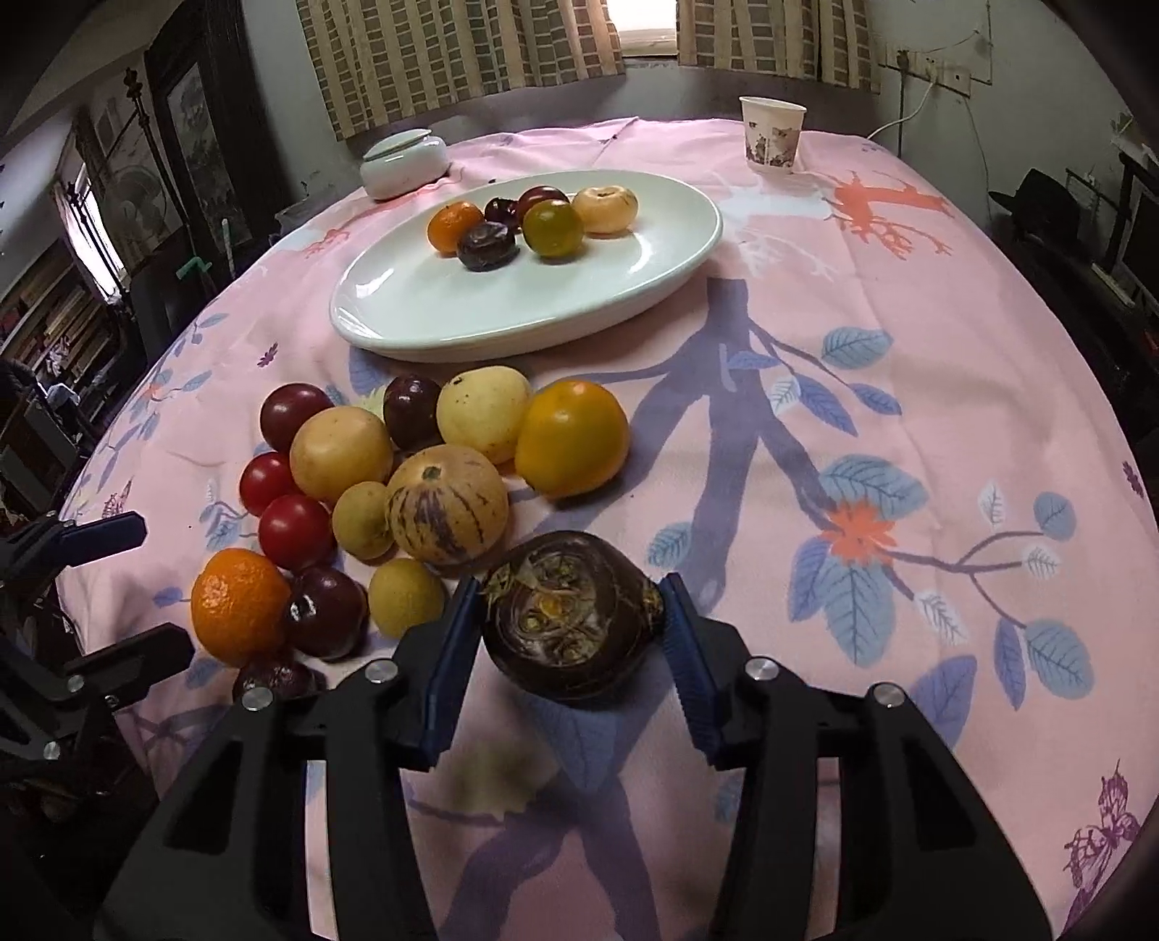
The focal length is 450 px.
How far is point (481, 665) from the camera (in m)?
0.128
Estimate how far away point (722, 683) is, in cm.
7.4
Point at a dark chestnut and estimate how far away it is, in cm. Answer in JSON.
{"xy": [572, 617], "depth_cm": 10.0}
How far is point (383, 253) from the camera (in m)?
0.294
